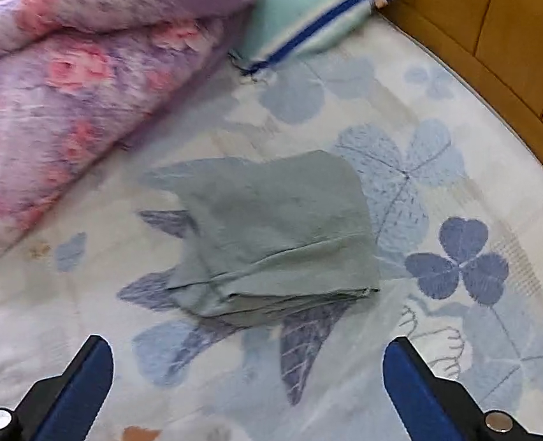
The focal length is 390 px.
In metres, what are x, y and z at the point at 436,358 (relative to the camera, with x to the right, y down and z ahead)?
(0.208, 0.169, 0.436)

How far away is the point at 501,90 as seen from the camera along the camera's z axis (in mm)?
566

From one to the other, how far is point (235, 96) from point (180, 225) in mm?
267

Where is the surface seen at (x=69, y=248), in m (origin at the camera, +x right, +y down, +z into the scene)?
(-0.307, 0.042, 0.539)

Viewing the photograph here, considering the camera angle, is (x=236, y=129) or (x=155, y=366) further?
(x=236, y=129)

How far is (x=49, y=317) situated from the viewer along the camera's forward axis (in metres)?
0.487

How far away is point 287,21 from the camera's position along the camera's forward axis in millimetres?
675

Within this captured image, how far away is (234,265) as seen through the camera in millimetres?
480

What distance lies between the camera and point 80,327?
0.478m

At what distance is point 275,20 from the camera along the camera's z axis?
0.681m

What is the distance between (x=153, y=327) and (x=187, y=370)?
0.243 feet

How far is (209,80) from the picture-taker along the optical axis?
695mm

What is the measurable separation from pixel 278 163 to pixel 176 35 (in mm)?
289

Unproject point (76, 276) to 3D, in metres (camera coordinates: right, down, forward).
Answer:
(-0.284, 0.080, 0.517)

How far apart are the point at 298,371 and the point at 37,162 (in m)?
0.479

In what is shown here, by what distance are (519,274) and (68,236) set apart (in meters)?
0.673

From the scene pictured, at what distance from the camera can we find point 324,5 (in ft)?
2.195

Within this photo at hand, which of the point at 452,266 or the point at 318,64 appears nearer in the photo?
the point at 452,266

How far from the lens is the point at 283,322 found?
47.2 cm

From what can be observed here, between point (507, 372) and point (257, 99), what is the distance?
0.578 meters

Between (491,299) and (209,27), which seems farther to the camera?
(209,27)
